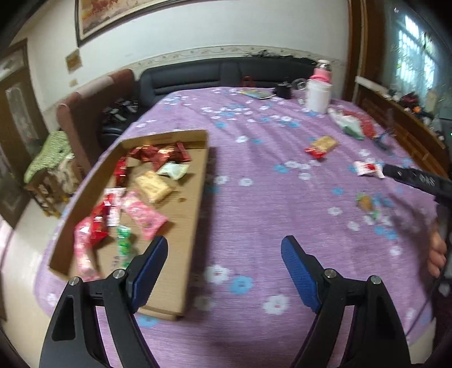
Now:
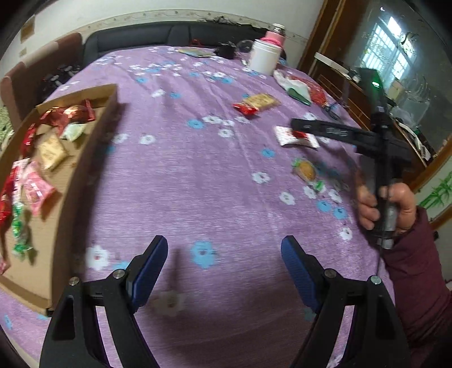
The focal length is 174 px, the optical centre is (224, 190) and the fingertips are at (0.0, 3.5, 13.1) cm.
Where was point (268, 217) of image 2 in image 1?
[342, 241]
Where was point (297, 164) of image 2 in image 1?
[359, 198]
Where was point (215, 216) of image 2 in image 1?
[307, 241]
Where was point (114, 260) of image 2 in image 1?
[233, 275]
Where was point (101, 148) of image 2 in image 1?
[206, 187]
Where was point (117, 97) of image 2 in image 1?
[208, 142]
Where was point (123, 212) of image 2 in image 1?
[237, 239]
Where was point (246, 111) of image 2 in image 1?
[316, 155]
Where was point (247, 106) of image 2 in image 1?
[316, 150]
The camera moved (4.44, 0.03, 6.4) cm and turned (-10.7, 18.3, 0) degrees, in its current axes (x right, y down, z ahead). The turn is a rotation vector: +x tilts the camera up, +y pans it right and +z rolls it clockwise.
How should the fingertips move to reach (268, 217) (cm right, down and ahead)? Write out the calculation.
Same point in image 1: (342, 241)
Lens distortion: too large to triangulate
Estimated depth ~ 17.0 cm
Right of the camera = (x - centre x) * depth / focal length = (268 - 224) * 17.0 / 174 = 4.3 cm
Down from the camera = (y - centre y) * depth / focal length = (217 - 190) * 17.0 / 174 = 2.6 cm
Offset = (right, down, depth) - fingertips = (4.3, 2.6, 17.0) - (0.0, 3.5, 13.1) = (4.3, -0.9, 3.9) cm
If I closed now, would that point be between the fingertips? no
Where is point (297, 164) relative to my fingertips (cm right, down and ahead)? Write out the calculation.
Same point in image 1: (359, 198)
Lens distortion: too large to triangulate
Estimated depth ~ 21.4 cm
Right of the camera ~ 9.6 cm
Down from the camera ~ -3.4 cm
Offset = (right, down, depth) - fingertips = (9.6, -3.4, 21.4) - (0.0, 3.5, 13.1) = (9.6, -6.9, 8.3) cm
If I closed now, would that point be between the fingertips? no
